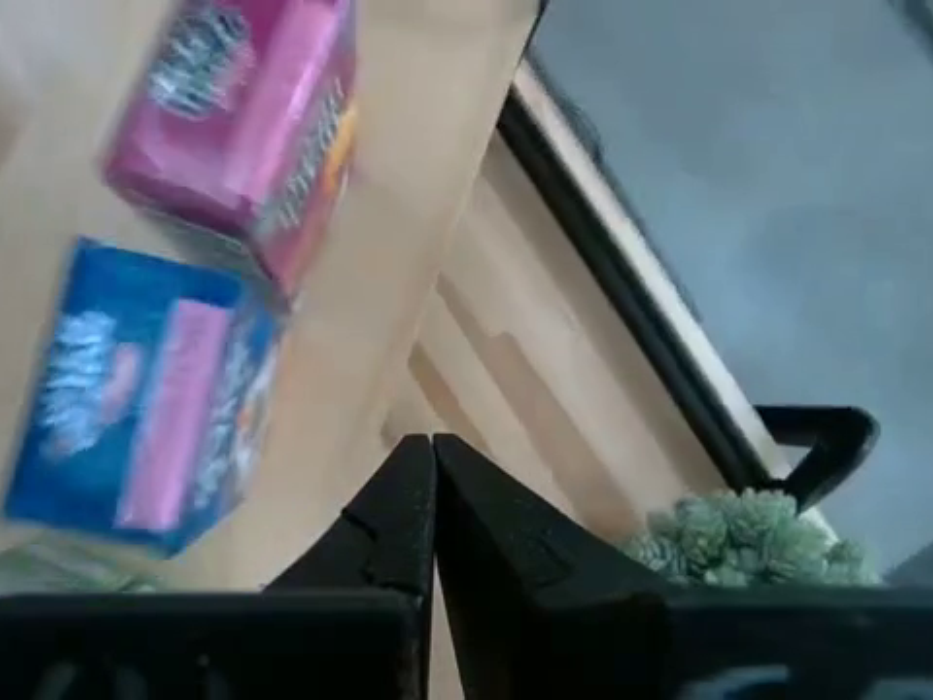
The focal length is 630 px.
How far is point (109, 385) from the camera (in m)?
0.144
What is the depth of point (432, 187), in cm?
27.8
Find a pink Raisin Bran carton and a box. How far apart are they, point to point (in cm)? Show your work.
Pink Raisin Bran carton: pixel (230, 156), depth ~ 14.9 cm
Box: pixel (146, 415), depth ~ 14.4 cm
Difference across the image ~ 6.3 cm
Depth difference = 14.9 - 14.4 = 0.5 cm
Total distance = sqrt(difference across the image**2 + depth difference**2) = sqrt(6.3**2 + 0.5**2) = 6.3 cm
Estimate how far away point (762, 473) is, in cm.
40.1
